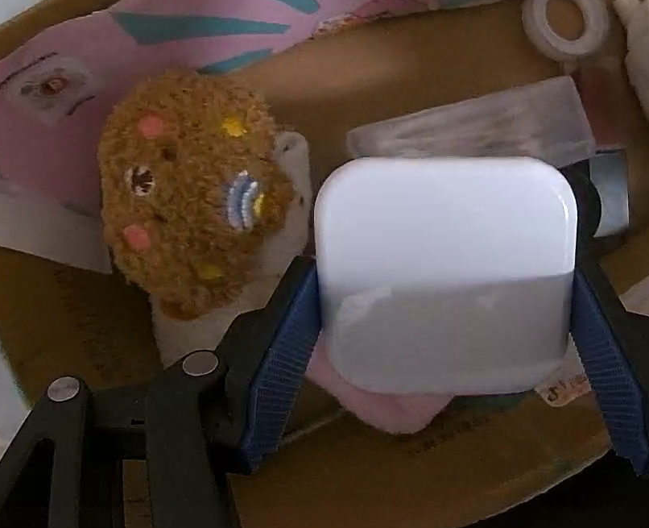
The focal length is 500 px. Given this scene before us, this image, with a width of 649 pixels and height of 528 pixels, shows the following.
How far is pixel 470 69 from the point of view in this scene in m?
0.203

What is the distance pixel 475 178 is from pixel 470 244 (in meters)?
0.015

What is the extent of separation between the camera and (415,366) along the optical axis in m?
0.116

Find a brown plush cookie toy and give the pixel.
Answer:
(190,190)

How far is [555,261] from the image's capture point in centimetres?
10.2

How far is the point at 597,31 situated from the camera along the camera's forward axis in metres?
0.187

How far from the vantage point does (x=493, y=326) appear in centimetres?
10.9

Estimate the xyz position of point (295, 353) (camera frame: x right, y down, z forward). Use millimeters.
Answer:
(-6, 19, 104)

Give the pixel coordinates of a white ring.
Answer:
(564, 21)

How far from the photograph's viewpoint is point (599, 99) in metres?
0.193

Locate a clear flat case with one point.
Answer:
[472, 130]

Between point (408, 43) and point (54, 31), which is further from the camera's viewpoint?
point (408, 43)

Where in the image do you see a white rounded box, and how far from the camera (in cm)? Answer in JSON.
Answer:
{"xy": [448, 247], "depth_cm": 10.7}

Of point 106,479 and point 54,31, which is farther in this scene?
point 54,31

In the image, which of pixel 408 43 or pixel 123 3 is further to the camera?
pixel 408 43

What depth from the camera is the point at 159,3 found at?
14.1cm

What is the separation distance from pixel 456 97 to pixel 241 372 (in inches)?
6.65

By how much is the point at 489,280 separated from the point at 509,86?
13.4 centimetres

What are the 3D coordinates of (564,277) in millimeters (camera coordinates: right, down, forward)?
(53, 4, 102)

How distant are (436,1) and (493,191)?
13.4cm

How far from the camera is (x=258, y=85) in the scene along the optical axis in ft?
0.738
